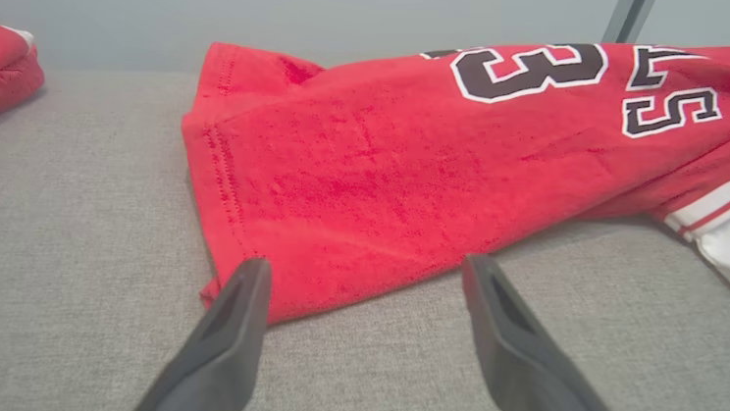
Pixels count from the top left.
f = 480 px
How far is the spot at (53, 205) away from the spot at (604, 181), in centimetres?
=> Approximately 27.5 cm
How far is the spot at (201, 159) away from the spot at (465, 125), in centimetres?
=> Approximately 12.9 cm
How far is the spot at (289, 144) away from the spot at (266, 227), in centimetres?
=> Approximately 4.2 cm
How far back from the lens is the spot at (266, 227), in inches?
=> Approximately 8.8 in
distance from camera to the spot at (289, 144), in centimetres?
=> Approximately 23.5 cm
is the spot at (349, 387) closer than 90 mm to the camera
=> No
